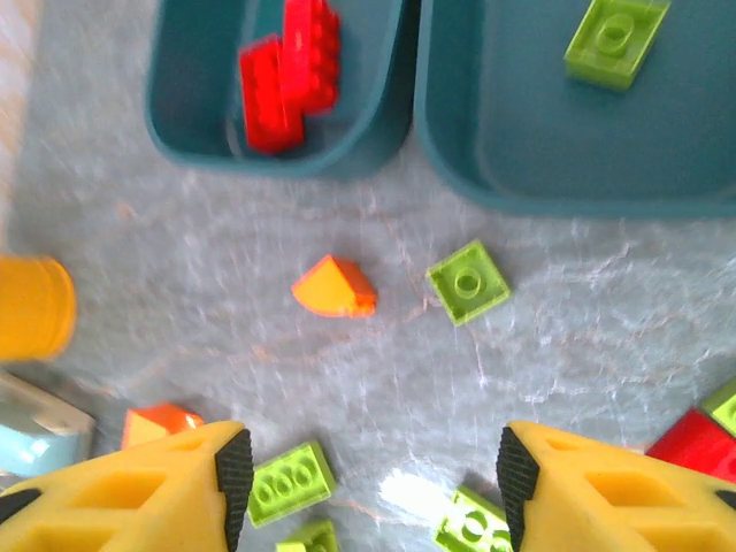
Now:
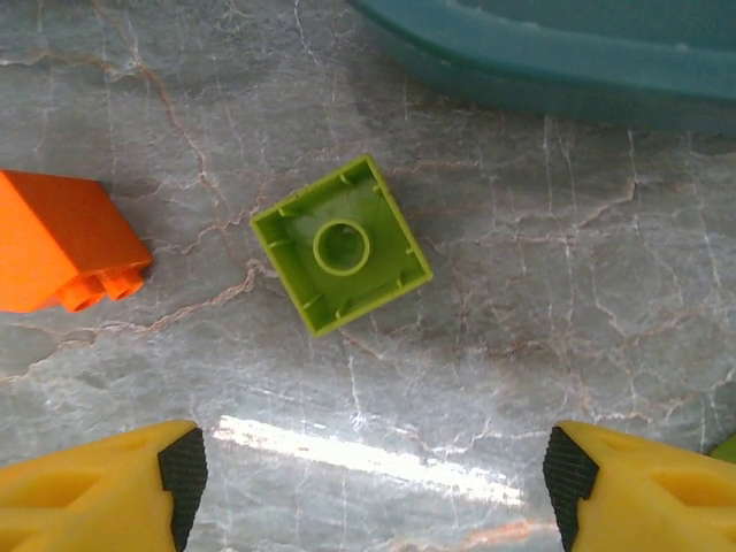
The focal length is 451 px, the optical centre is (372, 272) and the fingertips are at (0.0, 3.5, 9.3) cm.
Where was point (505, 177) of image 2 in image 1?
[553, 248]
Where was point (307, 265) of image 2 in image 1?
[452, 294]
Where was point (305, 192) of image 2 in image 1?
[450, 261]
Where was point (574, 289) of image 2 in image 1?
[599, 305]
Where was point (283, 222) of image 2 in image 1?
[441, 275]
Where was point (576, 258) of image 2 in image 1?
[598, 288]
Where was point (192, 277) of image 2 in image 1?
[397, 307]
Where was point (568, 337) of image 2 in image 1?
[598, 333]
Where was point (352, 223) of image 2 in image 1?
[471, 274]
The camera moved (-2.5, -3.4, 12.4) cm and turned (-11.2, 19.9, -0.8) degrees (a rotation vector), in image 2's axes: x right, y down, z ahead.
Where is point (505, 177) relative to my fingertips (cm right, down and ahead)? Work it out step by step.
In image 1: (553, 248)
Lens distortion: small
Corrected for the turn = (553, 248) rotated by (11.2, -19.9, 0.8) degrees = (391, 163)
Parallax in x = 391 - 505 = -114 px
Pixels from centre = 391 - 372 = 19 px
Depth = (focal length × move right - pixels from centre × move ahead) / parallax = (451 × (-2.5) - 19 × 12.4) / (-114) = (-1127.5 - 235.6) / (-114) = -1363.1 / (-114) = 12.0 cm
Right of the camera = (x - centre x) × depth / focal length = (505 - 372) × 12.0 / 451 = 3.5 cm
Down from the camera = (y - centre y) × depth / focal length = (177 - 272) × 12.0 / 451 = -2.5 cm
Offset = (right, down, depth) - fingertips = (3.5, -2.5, 12.0) - (0.0, 3.5, 9.3) = (3.5, -6.0, 2.7) cm
Is that point where the fingertips would close? no
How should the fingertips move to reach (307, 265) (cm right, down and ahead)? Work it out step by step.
In image 1: (452, 294)
Lens distortion: small
Corrected for the turn = (452, 294) rotated by (11.2, -19.9, 0.8) degrees = (294, 204)
Parallax in y = 204 - 265 = -61 px
Pixels from centre = 204 - 272 = -68 px
Depth = (focal length × move down - pixels from centre × move ahead) / parallax = (451 × (-3.4) - (-68) × 12.4) / (-61) = (-1533.4 - (-843.2)) / (-61) = -690.2 / (-61) = 11.3 cm
Right of the camera = (x - centre x) × depth / focal length = (307 - 372) × 11.3 / 451 = -1.6 cm
Down from the camera = (y - centre y) × depth / focal length = (265 - 272) × 11.3 / 451 = -0.2 cm
Offset = (right, down, depth) - fingertips = (-1.6, -0.2, 11.3) - (0.0, 3.5, 9.3) = (-1.6, -3.7, 2.0) cm
Is that point where the fingertips would close? no
